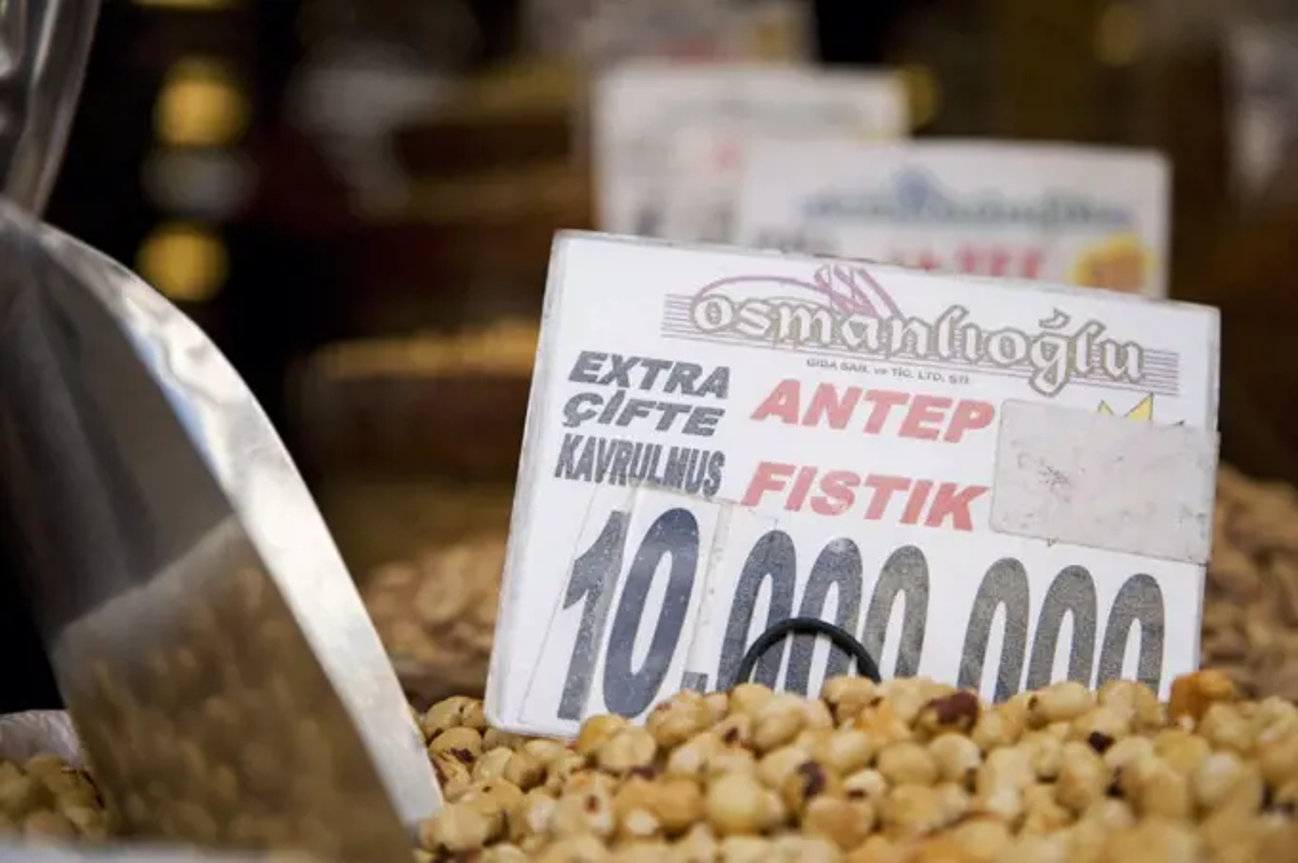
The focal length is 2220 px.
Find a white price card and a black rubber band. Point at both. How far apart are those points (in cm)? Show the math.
White price card: pixel (848, 480), depth ≈ 64.0 cm
Black rubber band: pixel (806, 629), depth ≈ 63.1 cm
Difference across the image ≈ 4.4 cm
Depth difference = 64.0 - 63.1 = 0.9 cm
Distance = √(difference across the image² + depth difference²) = √(4.4² + 0.9²) = 4.5 cm
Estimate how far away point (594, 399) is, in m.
0.638
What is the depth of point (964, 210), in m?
0.938
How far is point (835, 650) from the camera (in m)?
0.636
